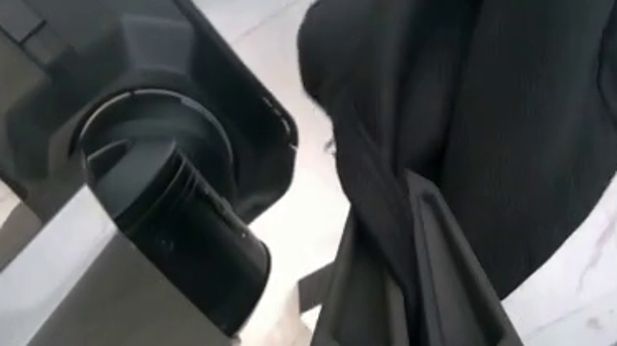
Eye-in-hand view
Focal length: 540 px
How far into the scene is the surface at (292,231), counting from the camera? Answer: about 93.2 cm
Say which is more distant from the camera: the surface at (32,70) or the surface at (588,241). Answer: the surface at (588,241)
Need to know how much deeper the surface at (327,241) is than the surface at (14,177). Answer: about 63.9 cm
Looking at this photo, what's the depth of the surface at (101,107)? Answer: about 30.4 cm
